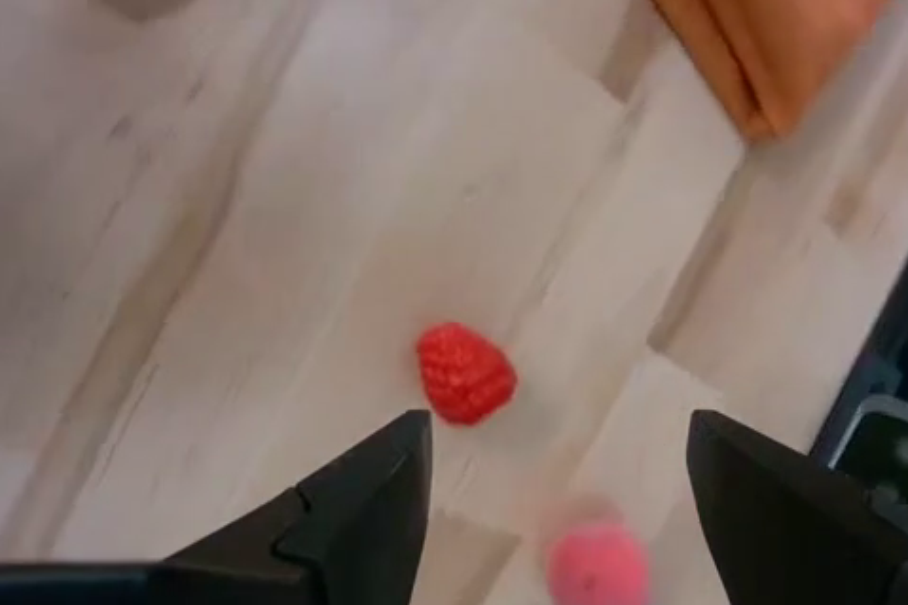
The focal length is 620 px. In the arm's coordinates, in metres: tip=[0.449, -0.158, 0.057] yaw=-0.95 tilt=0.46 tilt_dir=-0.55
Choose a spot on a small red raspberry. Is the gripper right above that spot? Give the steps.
Small red raspberry: pixel (467, 370)
Where the gripper would land: (475, 379)
Offset right in the picture ≈ -0.002 m
Offset up in the picture ≈ 0.003 m
Picture right, in the arm's axes = (cos(yaw), sin(yaw)) = (cos(-0.95), sin(-0.95)) = (0.582, -0.813)
Picture up, in the arm's axes = (-sin(yaw), cos(yaw)) = (0.813, 0.582)
Move = offset right * picture right + offset up * picture up = -0.002 * (0.582, -0.813) + 0.003 * (0.813, 0.582) = (0.001, 0.003) m
Target = tip + move = (0.449, -0.158) + (0.001, 0.003) = (0.450, -0.155) m
Length of the move = sqrt(0.001^2 + 0.003^2) = 0.003 m
Lined up (within 0.02 m)? 0.003 < 0.02, so yes
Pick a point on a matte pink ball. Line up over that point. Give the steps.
Matte pink ball: pixel (598, 573)
Where the gripper would land: (475, 379)
Offset right in the picture ≈ 0.037 m
Offset up in the picture ≈ -0.062 m
Picture right, in the arm's axes = (cos(yaw), sin(yaw)) = (cos(-0.95), sin(-0.95)) = (0.582, -0.813)
Picture up, in the arm's axes = (-sin(yaw), cos(yaw)) = (0.813, 0.582)
Move = offset right * picture right + offset up * picture up = 0.037 * (0.582, -0.813) + (-0.062) * (0.813, 0.582) = (-0.029, -0.066) m
Target = tip + move = (0.449, -0.158) + (-0.029, -0.066) = (0.420, -0.224) m
Length of the move = sqrt((-0.029)^2 + (-0.066)^2) = 0.072 m
Lined up to begin with (within 0.02 m)? 0.072 >= 0.02, so no
